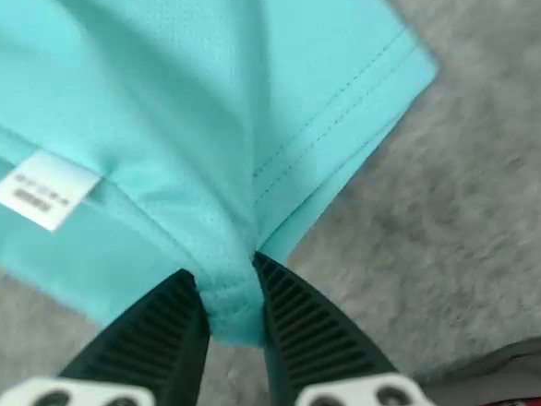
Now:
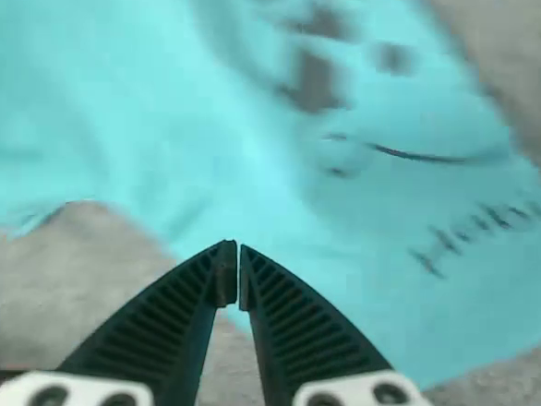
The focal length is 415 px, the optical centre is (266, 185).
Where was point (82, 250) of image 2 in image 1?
out of view
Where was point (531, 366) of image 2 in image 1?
[377, 273]
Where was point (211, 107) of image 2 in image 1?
out of view
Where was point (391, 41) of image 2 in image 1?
out of view
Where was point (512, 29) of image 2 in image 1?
out of view
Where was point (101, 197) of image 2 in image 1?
out of view
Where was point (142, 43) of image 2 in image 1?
out of view
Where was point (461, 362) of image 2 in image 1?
hidden
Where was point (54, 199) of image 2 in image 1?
out of view
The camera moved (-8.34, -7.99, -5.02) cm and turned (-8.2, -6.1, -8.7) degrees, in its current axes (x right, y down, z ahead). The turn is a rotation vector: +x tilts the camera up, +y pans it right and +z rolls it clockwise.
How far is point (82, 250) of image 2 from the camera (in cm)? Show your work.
Match in image 1: out of view, so can't triangulate
Depth: about 20.5 cm
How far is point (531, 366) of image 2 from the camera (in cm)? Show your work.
Match in image 1: (377, 273)
Lens distortion: small
Corrected for the turn = (377, 273) rotated by (8.2, 6.1, 8.7) degrees = (412, 234)
Parallax in y = 234 - 366 = -132 px
Pixels from centre = 234 - 185 = 49 px
Depth = (focal length * move down - pixels from centre * move ahead) / parallax = (415 * (-7.99) - 49 * (-5.02)) / (-132) = (-3315.85 - (-245.98)) / (-132) = -3069.87 / (-132) = 23.3 cm
